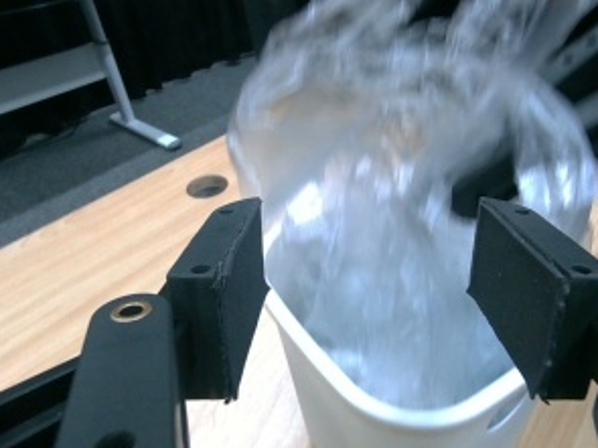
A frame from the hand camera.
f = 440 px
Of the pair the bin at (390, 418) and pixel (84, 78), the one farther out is pixel (84, 78).
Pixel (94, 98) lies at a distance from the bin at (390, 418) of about 2.56 m.
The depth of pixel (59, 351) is 0.37 m.
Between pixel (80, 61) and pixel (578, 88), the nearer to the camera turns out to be pixel (578, 88).
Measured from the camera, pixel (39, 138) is 2.18 m away.
